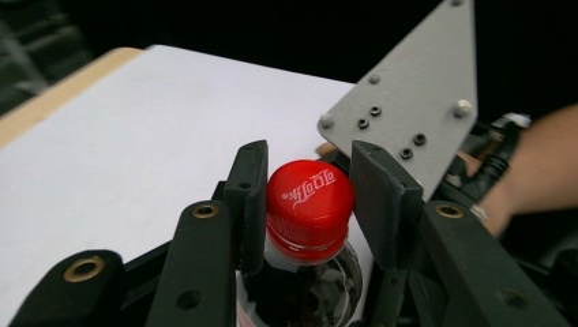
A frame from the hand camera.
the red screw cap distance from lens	9.3 cm.
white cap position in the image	No white cap in view.
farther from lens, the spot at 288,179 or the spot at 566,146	The spot at 566,146.
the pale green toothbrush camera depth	Not in frame.
